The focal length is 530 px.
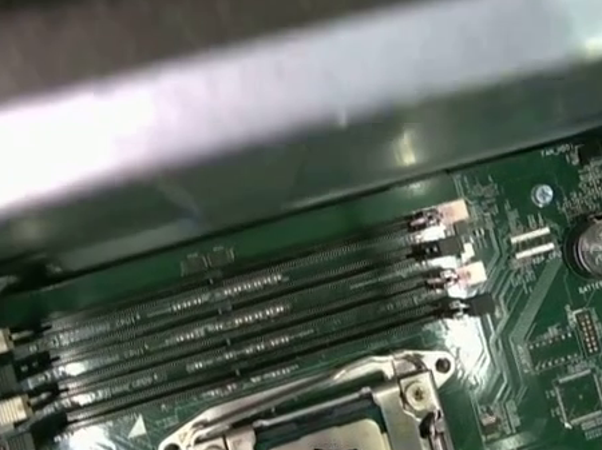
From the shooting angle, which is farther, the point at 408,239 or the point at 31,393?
the point at 408,239

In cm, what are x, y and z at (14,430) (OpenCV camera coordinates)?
(-8.2, 5.9, 14.7)

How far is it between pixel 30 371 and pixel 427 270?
129mm

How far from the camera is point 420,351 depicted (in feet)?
0.579

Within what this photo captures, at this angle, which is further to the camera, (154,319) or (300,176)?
(154,319)

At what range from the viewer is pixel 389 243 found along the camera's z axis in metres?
0.178

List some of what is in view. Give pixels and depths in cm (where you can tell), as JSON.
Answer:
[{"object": "coin battery", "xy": [599, 246], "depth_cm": 18.1}, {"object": "case wall", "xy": [280, 91]}]

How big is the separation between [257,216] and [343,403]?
0.220 ft

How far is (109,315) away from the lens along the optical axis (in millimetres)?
169

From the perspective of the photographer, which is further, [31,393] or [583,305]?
[583,305]

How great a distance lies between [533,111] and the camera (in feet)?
0.393

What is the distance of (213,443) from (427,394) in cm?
7.1

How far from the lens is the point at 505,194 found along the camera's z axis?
186 mm

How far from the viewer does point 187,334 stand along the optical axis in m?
0.171

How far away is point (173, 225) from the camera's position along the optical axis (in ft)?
0.477

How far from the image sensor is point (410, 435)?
6.61 inches

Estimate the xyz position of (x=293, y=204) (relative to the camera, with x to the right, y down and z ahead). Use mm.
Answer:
(-2, -6, 170)

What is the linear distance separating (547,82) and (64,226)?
0.098 meters
